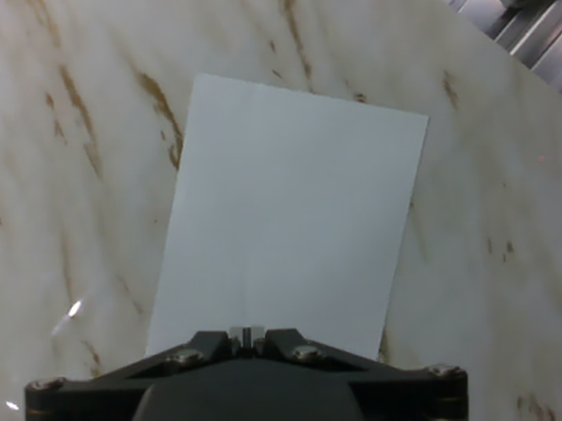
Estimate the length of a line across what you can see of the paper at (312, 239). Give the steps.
Physical size ≈ 20.8 cm
Edge pixels: (171, 213), (398, 255)
Apparent size = √((398 − 171)² + (255 − 213)²) = 231 px
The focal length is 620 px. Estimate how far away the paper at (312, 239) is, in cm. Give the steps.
Distance = focal length × physical size / apparent size = 620 × 20.8 / 231 = 55.8 cm
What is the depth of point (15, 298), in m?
0.592
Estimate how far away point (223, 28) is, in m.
0.552
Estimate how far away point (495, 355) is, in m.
0.558
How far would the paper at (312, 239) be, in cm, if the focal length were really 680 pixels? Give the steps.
Distance = focal length × physical size / apparent size = 680 × 20.8 / 231 = 61.2 cm
